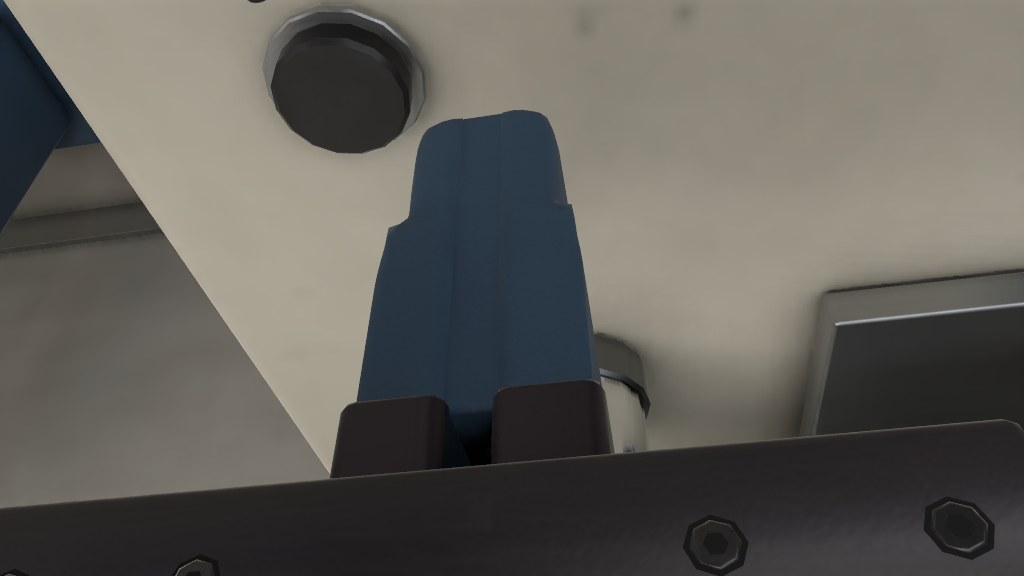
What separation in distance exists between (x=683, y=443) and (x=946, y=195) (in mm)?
172

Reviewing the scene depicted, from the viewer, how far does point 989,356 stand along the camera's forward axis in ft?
1.002

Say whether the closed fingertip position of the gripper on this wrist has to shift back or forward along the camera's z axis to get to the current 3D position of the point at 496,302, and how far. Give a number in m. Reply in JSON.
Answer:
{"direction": "back", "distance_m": 0.039}

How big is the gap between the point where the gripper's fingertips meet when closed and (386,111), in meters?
0.111

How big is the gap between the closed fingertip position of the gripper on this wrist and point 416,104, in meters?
0.119

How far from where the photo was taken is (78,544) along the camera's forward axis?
0.071m

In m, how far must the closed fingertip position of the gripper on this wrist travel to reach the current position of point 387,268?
0.038

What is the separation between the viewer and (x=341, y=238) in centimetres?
28.4

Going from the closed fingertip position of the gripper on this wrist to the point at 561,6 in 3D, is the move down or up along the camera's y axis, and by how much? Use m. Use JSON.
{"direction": "up", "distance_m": 0.064}

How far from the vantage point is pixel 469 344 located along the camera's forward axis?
88mm

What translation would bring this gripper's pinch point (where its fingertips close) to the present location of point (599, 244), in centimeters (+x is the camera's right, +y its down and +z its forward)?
(3.3, -0.2, 15.5)

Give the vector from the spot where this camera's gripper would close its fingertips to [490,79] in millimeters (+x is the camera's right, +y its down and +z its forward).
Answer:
(-5, -49, 104)

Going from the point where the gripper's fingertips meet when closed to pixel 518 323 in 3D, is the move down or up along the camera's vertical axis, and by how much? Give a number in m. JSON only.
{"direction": "down", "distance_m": 0.017}

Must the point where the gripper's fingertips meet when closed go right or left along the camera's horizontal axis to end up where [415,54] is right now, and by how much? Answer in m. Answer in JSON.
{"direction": "left", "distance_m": 0.027}

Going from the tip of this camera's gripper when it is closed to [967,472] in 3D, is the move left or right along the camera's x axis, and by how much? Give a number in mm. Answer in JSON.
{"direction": "right", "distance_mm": 36}

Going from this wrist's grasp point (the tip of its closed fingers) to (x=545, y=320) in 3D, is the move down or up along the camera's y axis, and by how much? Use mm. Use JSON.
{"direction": "down", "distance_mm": 17}

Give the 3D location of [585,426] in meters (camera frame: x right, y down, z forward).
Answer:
(0.007, 0.013, 0.076)

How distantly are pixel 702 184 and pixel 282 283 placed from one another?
0.160 m

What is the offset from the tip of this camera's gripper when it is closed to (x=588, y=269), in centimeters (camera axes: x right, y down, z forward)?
(3.0, 0.6, 16.5)

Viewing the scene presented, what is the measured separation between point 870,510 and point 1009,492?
0.034 ft
